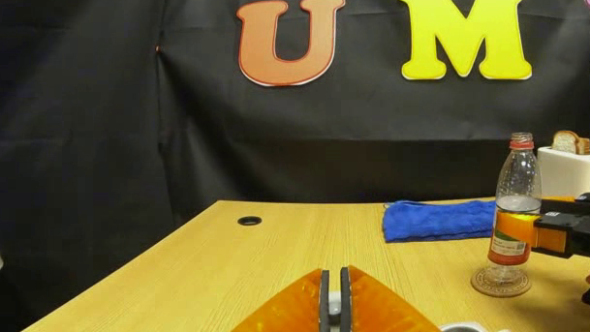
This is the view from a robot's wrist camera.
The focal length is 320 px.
**Depth of the point at (268, 133) from the viewer (cm)? Reply in plain English.**
I'd estimate 72.6 centimeters.

**Guess how far the point at (292, 182) is from the lens. Report lengths in cm. Reply in plain English.**
Roughly 73.8 centimeters.

**What's the camera depth reading for the point at (131, 132) (cm)? Reply in plain English.**
Its depth is about 71.5 centimeters.

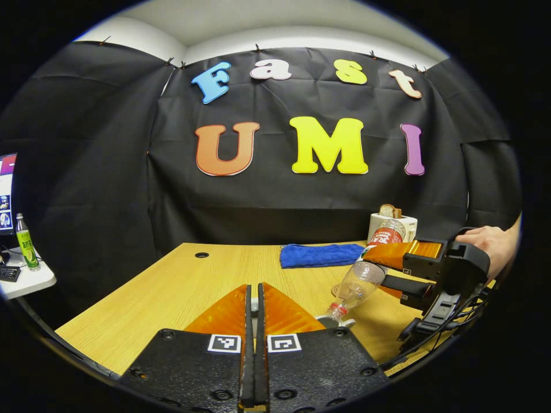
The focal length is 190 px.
**Depth of the point at (162, 132) from the viewer (cm)? Reply in plain English.**
I'd estimate 69.2 centimeters.

**Guess how far the point at (300, 76) is from the lens. Report lengths in cm. Reply in plain English.**
Roughly 68.4 centimeters.

**What's the camera depth reading for the point at (123, 301) (cm)? Reply in plain English.**
Its depth is about 21.9 centimeters.

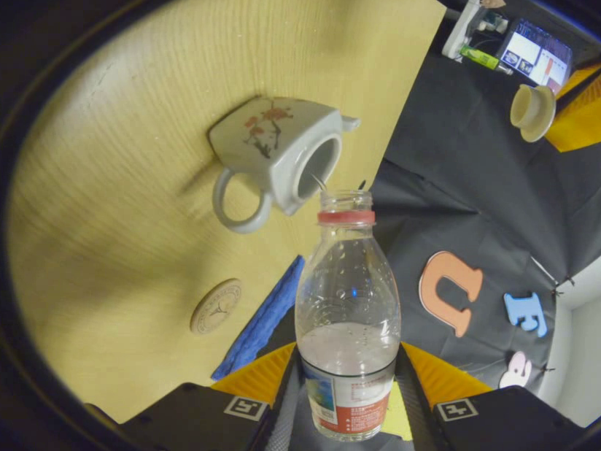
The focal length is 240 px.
**Depth of the point at (459, 394) from the viewer (cm)? Reply in plain English.**
I'd estimate 5.7 centimeters.

**Guess how far the point at (400, 174) is from the lens. Report lengths in cm. Reply in plain English.**
Roughly 76.8 centimeters.

**What's the camera depth reading for the point at (521, 328) (cm)? Reply in plain English.**
Its depth is about 50.7 centimeters.

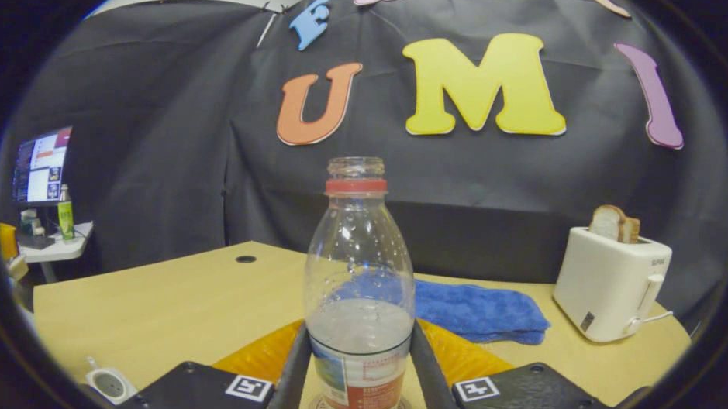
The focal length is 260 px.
**Depth of the point at (533, 177) from the viewer (cm)? Reply in plain English.**
I'd estimate 46.2 centimeters.

**Guess how far the point at (250, 337) is from the lens. Report lengths in cm. Reply in plain English.**
Roughly 26.5 centimeters.

**What's the camera depth reading for the point at (505, 223) (cm)? Reply in plain English.**
Its depth is about 50.2 centimeters.

